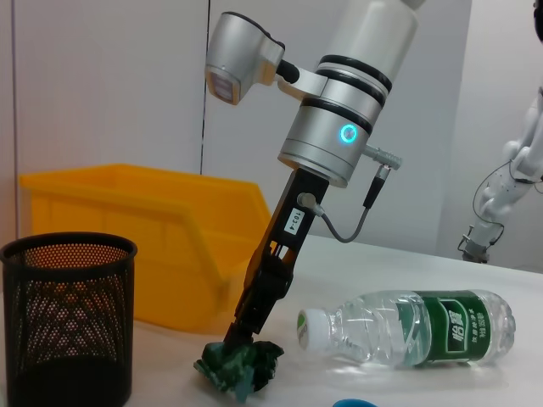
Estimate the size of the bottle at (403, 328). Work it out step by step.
Physical span ≈ 17.8 cm
Endpoints: (298, 329), (515, 327)
Span in the image = √((515 − 298)² + (329 − 327)²) = 217 px
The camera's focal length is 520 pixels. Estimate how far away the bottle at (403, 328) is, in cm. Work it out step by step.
Distance = focal length × physical span ÷ span in the image = 520 × 17.8 ÷ 217 = 42.7 cm
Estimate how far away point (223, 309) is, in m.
0.435
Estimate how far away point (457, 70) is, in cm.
75.4
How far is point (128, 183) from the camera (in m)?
0.600
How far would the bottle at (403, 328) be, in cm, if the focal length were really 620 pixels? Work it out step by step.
Distance = focal length × physical span ÷ span in the image = 620 × 17.8 ÷ 217 = 50.9 cm
